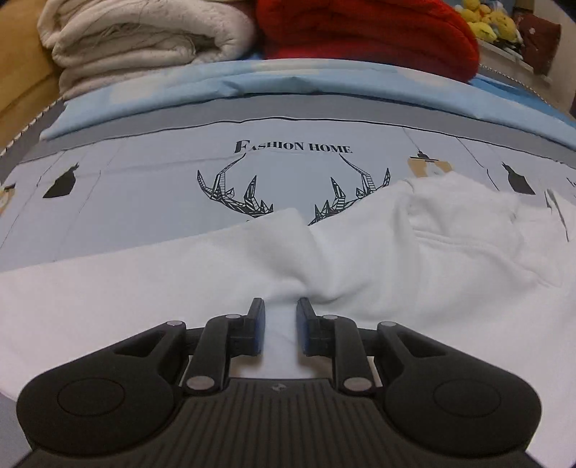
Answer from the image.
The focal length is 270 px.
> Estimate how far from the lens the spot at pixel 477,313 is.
Roughly 15.4cm from the viewpoint.
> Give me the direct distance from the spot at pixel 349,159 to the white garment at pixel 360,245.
Around 12.1cm.
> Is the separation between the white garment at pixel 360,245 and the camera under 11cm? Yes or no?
No
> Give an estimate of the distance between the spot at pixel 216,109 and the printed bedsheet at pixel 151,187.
I get 17.8cm.
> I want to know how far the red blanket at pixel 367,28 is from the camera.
I'd say 42.5cm.
